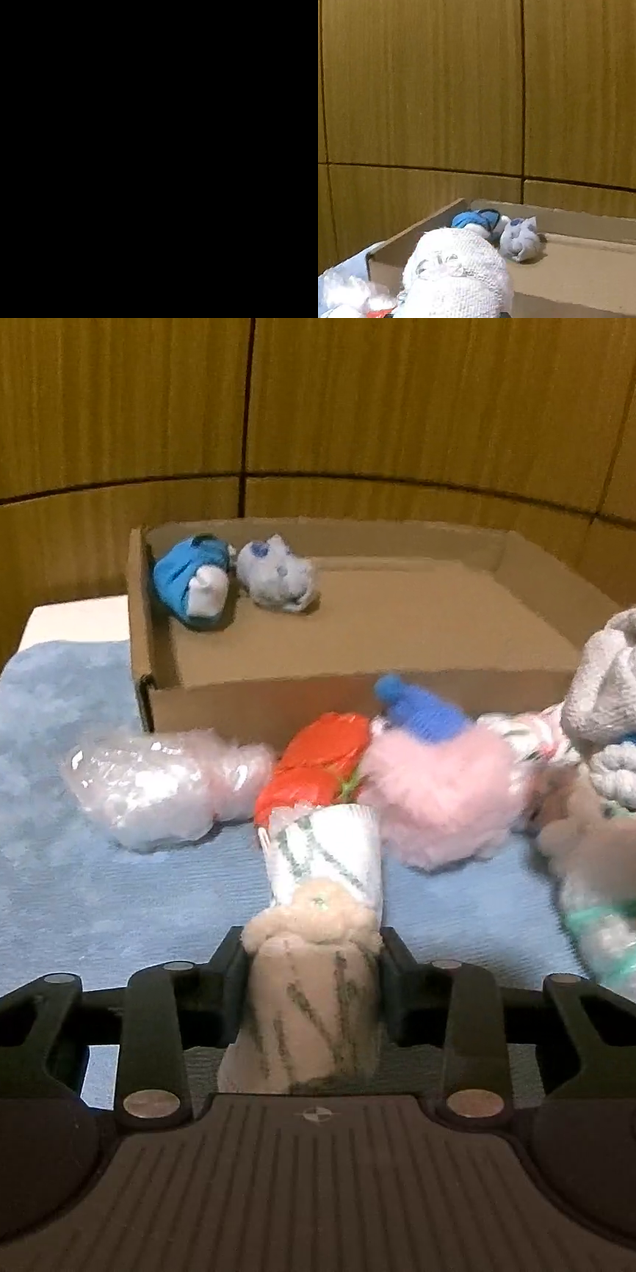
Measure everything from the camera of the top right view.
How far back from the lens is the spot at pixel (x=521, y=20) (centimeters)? The camera is 53.3 cm from the spot at pixel (x=521, y=20).
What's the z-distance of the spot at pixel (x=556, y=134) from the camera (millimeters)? I'd say 542 mm.
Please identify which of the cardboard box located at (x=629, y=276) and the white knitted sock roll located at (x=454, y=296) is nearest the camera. The white knitted sock roll, it seems.
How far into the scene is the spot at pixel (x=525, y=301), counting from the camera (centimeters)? Roughly 31.3 cm.
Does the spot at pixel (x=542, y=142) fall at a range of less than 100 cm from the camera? yes
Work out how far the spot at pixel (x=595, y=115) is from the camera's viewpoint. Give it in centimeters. The depth is 51.5 cm.
